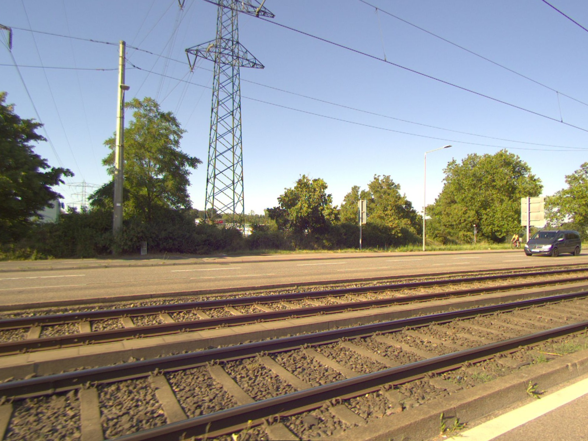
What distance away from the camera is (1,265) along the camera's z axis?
14.2m

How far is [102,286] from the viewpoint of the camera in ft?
30.2

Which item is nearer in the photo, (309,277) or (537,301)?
(537,301)

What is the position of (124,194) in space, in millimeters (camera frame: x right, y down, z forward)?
(-9815, -1445, 20681)

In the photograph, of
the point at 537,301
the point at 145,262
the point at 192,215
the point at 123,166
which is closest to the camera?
the point at 537,301

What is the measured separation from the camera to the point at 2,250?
1669 cm

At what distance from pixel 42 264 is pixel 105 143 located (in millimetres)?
10345

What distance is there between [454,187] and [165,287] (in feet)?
209

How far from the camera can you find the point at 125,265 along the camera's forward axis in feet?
51.0

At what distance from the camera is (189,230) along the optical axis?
2220 centimetres

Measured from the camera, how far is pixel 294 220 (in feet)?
92.7

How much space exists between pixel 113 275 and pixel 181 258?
251 inches

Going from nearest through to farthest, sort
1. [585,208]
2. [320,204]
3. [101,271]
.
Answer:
[101,271]
[320,204]
[585,208]

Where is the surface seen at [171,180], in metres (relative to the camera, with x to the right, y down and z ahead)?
(-7.18, -2.22, 20.96)

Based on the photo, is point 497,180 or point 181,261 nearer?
point 181,261

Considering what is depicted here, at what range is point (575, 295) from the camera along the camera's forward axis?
9159 millimetres

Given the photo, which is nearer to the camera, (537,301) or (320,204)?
(537,301)

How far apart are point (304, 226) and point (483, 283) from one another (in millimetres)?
18592

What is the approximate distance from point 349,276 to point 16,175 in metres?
14.7

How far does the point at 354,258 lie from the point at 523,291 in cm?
1052

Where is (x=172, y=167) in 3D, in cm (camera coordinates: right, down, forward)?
(-766, -319, 2265)

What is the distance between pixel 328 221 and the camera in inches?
1064

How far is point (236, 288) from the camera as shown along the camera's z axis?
345 inches
